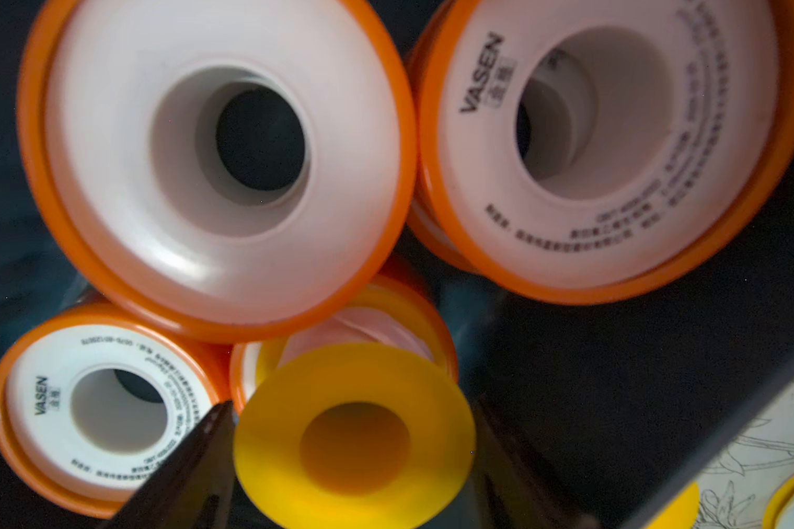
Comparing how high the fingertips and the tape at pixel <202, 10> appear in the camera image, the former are lower.
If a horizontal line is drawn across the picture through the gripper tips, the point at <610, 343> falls above it.
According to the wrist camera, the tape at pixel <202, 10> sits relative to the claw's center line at 9 centimeters up.
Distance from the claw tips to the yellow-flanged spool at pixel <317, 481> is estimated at 2 centimeters.
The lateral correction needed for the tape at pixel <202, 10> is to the left.
